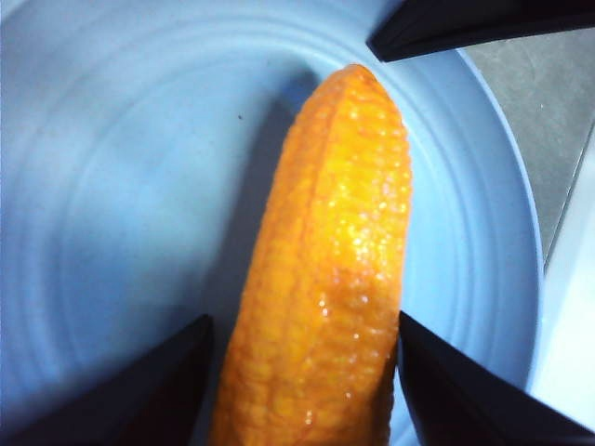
The yellow-orange corn at 307,375 lies roughly 30mm from the fingertips.
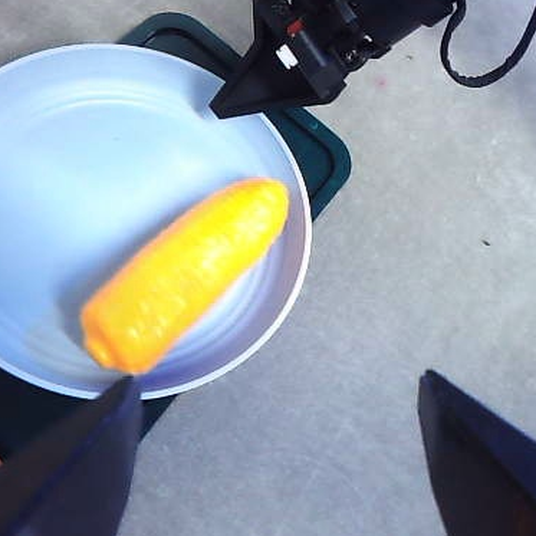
The yellow-orange corn at 180,273 lies roughly 209mm from the fingertips.
